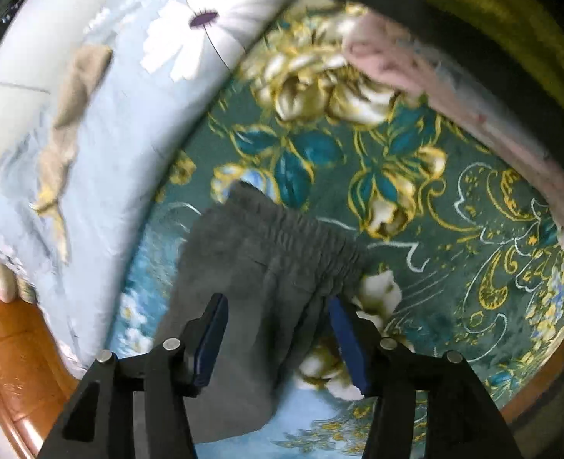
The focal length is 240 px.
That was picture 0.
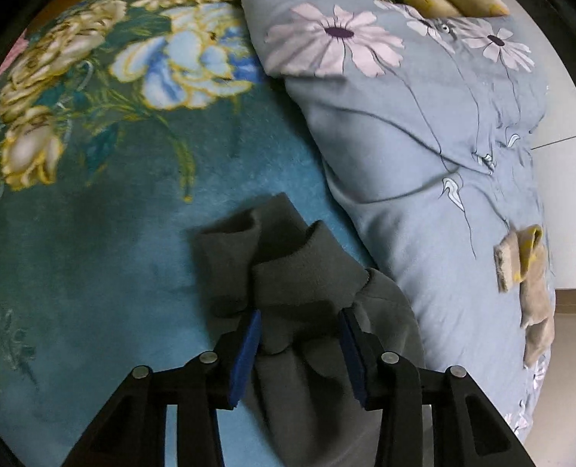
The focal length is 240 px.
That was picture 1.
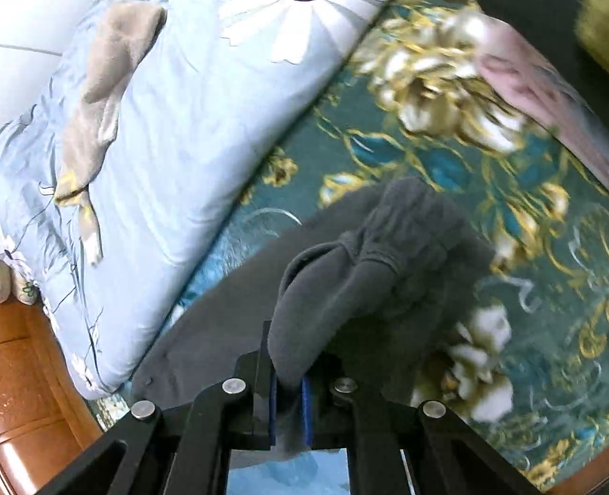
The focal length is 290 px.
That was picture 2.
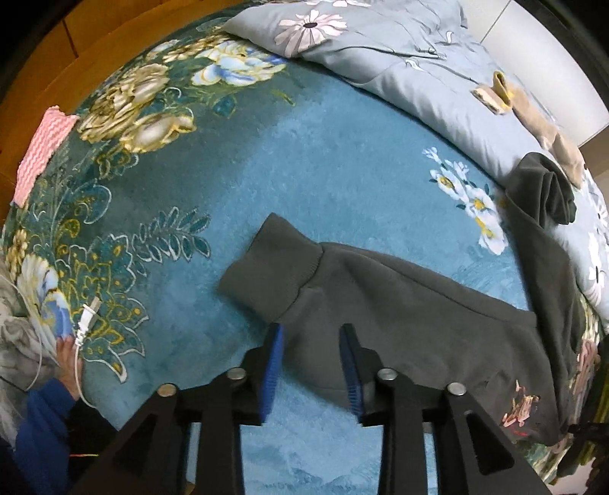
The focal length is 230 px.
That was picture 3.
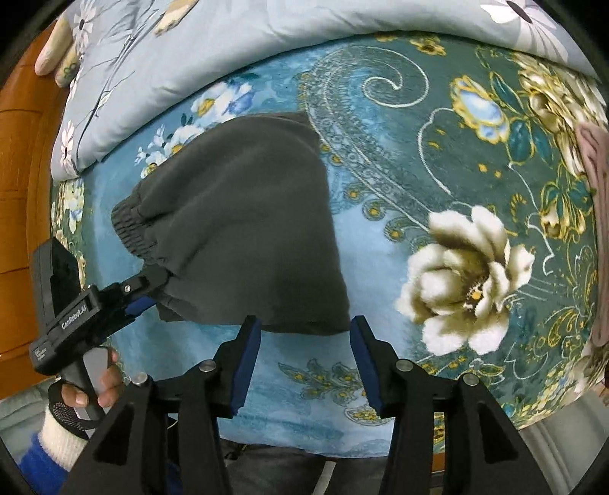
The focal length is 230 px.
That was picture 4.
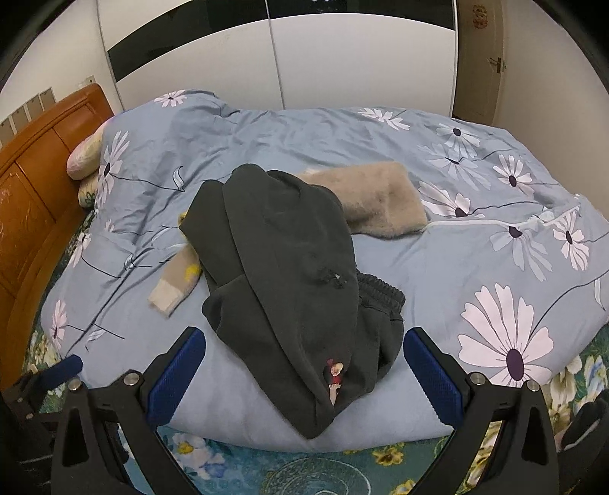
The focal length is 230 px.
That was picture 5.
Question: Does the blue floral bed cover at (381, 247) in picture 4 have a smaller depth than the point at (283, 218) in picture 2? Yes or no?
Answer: Yes

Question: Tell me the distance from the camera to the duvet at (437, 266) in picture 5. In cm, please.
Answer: 32.8 cm

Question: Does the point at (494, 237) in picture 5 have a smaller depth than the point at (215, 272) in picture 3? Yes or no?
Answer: No

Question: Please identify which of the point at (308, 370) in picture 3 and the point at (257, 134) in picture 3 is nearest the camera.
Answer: The point at (308, 370) in picture 3

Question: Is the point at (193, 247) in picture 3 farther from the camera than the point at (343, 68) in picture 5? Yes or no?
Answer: No

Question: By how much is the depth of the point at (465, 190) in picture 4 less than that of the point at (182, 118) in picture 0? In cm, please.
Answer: 7.0 cm

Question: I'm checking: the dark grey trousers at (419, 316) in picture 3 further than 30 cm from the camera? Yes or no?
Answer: No

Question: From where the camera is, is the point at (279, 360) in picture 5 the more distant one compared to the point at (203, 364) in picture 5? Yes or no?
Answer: No

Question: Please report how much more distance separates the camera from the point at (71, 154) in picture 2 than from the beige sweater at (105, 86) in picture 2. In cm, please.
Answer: 5.9 cm

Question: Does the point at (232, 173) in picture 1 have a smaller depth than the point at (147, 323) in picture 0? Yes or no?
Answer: Yes

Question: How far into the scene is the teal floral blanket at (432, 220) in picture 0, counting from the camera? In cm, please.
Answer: 18.6 cm

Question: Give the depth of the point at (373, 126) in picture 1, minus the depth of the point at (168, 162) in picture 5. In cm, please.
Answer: -43.9 cm

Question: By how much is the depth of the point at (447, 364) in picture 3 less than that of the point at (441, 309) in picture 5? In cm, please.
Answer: 7.5 cm

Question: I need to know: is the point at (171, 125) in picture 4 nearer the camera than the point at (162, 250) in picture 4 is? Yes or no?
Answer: No

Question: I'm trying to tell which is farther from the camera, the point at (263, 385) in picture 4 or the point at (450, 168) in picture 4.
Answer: The point at (263, 385) in picture 4

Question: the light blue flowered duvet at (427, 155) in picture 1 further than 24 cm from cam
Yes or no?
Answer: No

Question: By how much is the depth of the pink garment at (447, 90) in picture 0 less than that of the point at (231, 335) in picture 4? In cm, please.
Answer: 13.2 cm

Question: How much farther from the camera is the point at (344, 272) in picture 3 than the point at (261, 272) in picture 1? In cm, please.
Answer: 8.7 cm

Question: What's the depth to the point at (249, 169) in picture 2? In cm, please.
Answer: 30.9 cm

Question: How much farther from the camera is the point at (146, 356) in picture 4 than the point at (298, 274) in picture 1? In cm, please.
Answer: 22.5 cm

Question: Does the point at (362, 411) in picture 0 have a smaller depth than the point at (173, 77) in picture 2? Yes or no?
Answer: Yes

